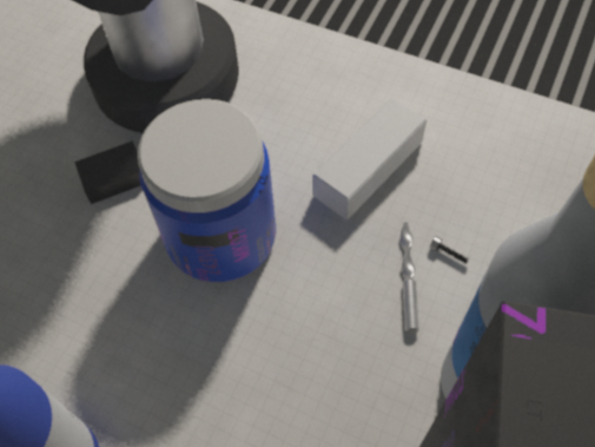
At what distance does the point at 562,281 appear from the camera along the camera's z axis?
26.8cm

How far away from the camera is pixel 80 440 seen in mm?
370

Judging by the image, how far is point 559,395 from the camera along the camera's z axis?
0.671ft

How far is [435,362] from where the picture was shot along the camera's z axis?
0.429 m

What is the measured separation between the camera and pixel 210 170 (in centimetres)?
37.9

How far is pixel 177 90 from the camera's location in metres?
0.496

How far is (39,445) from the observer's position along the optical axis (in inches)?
12.54

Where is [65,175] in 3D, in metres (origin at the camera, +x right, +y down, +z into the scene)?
(-0.169, -0.035, 0.504)

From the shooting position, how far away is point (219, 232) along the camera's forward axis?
1.304 feet

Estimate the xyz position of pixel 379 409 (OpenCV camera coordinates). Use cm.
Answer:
(4.8, 11.0, 41.6)

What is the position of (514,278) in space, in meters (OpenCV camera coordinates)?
(0.088, 0.022, 0.288)

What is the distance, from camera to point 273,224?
0.452 meters
